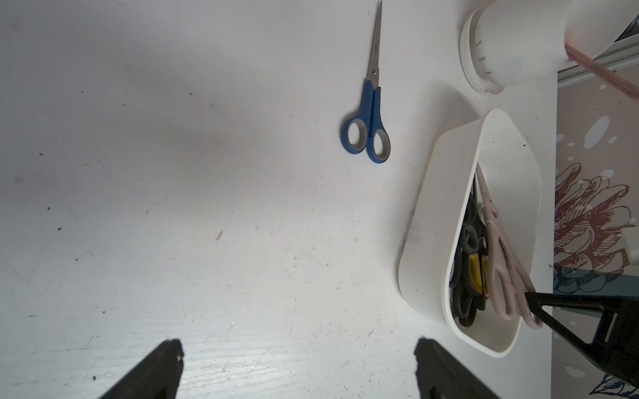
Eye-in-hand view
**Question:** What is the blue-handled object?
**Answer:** A pair of scissors

**Question:** Work out how far the box seen at (433, 218) is from the camera's viewpoint.
**Answer:** Close to 284 millimeters.

**Question:** Find the distance between point (324, 6) and the camera.
**Answer:** It's about 257 millimeters away.

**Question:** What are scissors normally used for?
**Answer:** They are normally used for cutting things such as paper or fabric.

**Question:** What is the depth value of the blue scissors seen at (369, 113)?
**Answer:** 275 millimeters or so.

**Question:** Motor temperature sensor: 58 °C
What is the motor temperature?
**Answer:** The motor temperature is 58 °C.

**Question:** Which one is closer to the lens, the spot seen at (523, 42) or point (550, 180), in this image?
**Answer:** the spot seen at (523, 42)

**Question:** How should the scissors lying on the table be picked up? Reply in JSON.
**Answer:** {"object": "scissors", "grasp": "by the handles", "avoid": "the sharp blades", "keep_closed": true}

